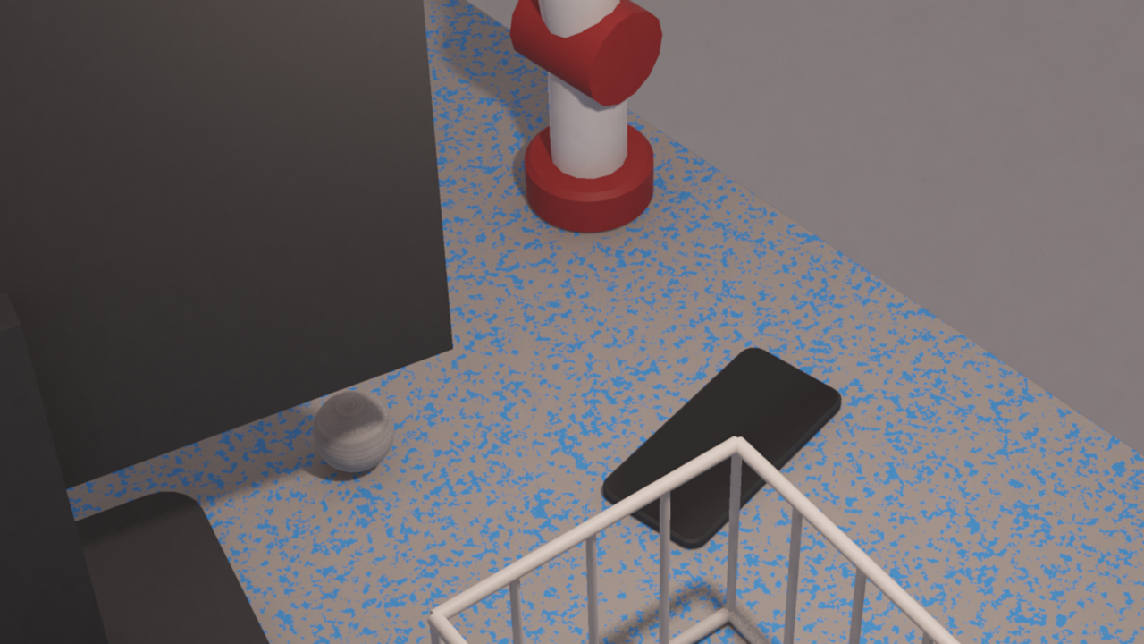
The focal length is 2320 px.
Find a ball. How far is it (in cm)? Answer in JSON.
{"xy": [353, 431], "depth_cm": 134.9}
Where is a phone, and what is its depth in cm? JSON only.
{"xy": [717, 414], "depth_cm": 139.7}
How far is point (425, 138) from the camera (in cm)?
115.6
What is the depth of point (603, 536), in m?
1.343
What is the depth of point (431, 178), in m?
1.176
